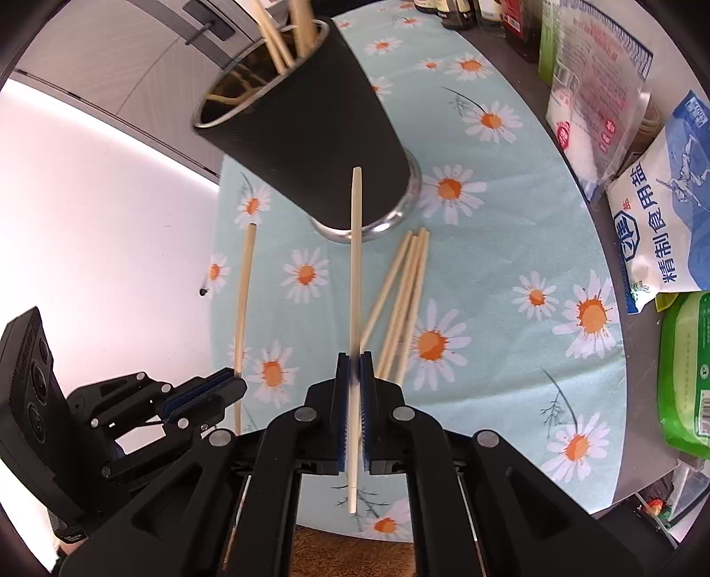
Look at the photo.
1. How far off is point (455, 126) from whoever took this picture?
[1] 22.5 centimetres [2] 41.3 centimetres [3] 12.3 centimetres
1
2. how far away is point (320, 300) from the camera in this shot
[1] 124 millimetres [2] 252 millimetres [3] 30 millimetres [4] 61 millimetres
2
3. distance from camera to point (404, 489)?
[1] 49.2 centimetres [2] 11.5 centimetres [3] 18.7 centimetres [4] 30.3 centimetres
3
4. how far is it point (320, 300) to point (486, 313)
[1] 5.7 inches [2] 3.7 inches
1
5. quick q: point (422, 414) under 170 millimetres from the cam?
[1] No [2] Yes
2
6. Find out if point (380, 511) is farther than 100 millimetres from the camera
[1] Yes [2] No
1
